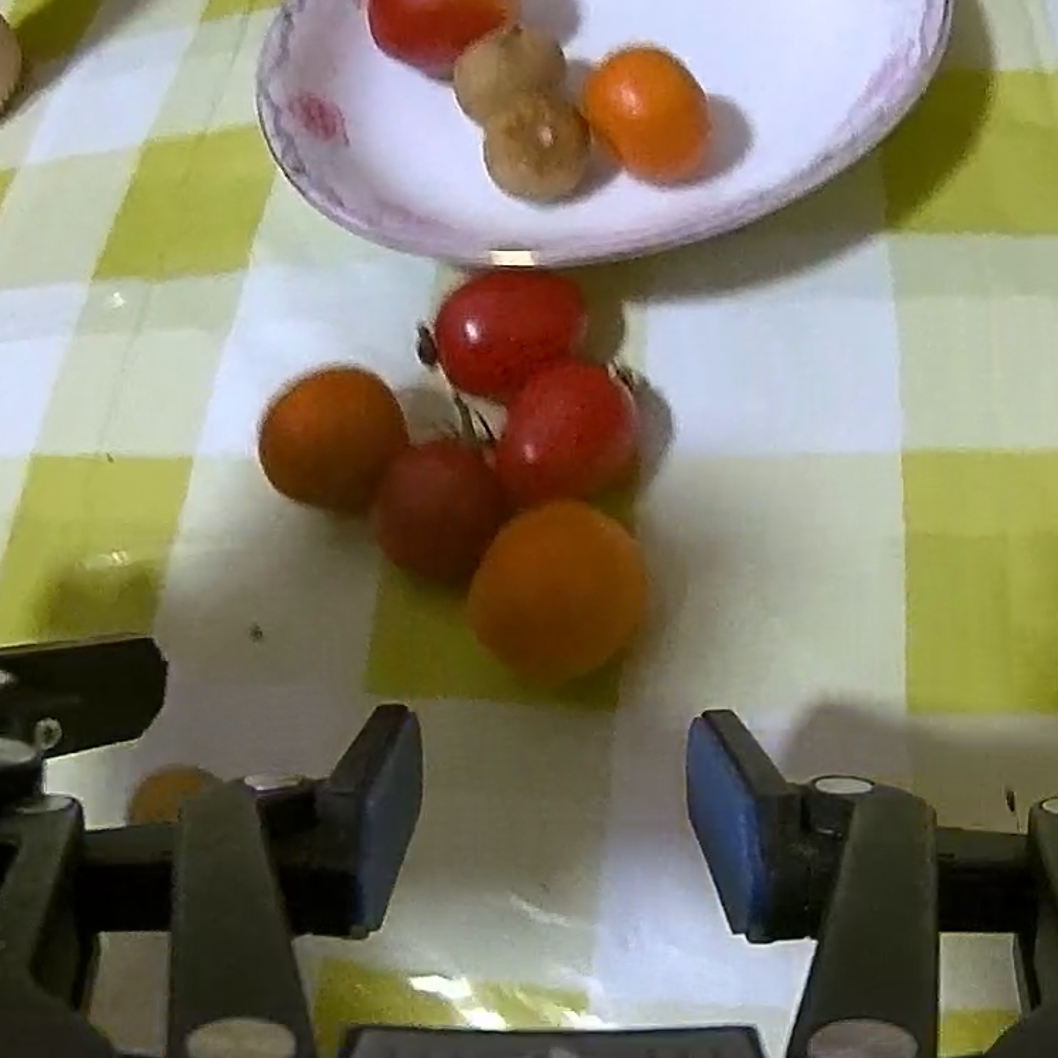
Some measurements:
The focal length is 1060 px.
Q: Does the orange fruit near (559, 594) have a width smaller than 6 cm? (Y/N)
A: Y.
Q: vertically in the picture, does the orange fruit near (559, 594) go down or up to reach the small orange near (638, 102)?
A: Up.
